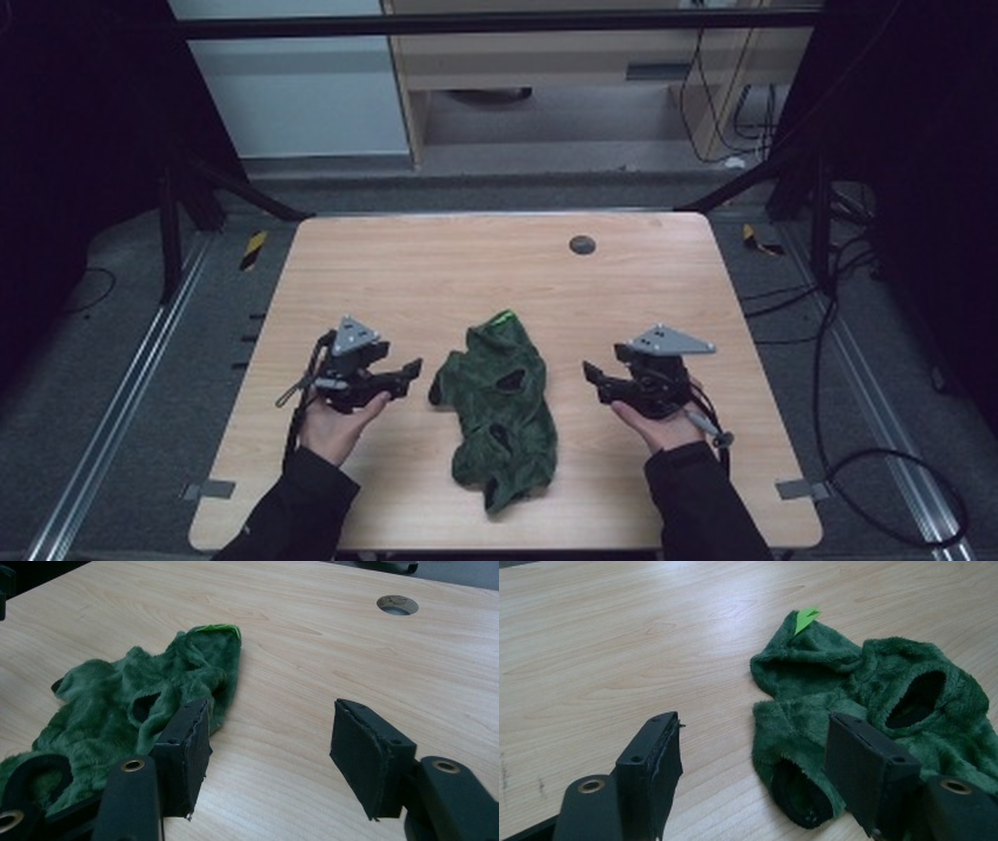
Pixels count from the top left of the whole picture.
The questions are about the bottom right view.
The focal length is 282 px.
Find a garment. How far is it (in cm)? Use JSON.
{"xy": [864, 703], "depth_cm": 22.2}
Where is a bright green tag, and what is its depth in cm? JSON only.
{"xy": [805, 618], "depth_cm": 24.4}
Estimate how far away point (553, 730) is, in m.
0.21
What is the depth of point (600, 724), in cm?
21.6
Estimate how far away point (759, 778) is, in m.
0.20
